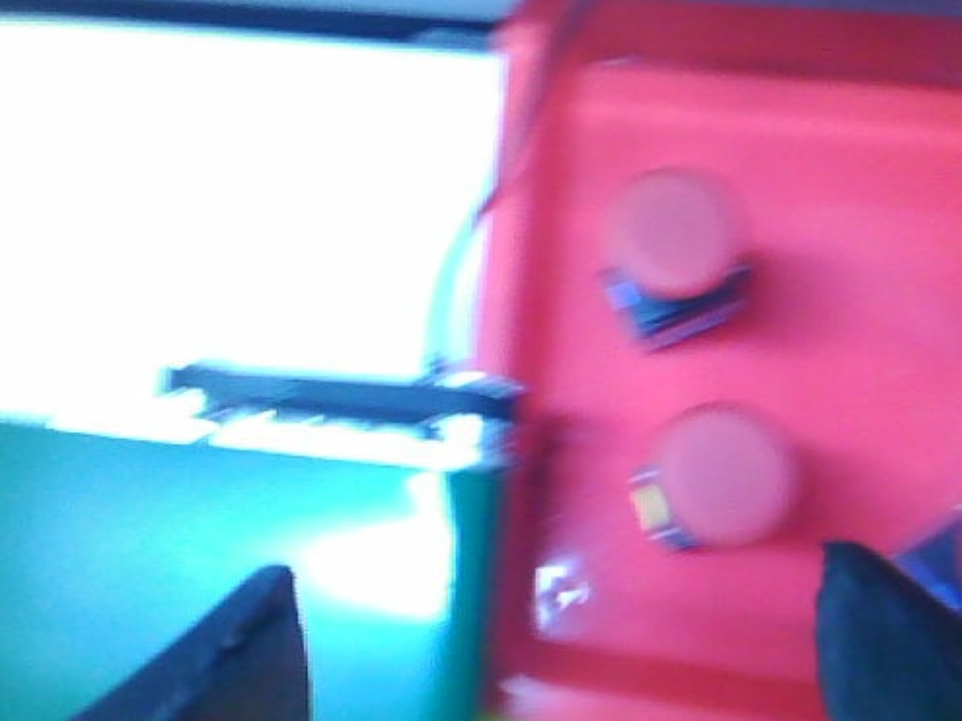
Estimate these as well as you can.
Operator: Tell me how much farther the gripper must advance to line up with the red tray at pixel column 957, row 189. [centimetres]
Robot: Roughly 24.4 centimetres ahead of the tips.
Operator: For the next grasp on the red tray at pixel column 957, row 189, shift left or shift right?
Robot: My answer: right.
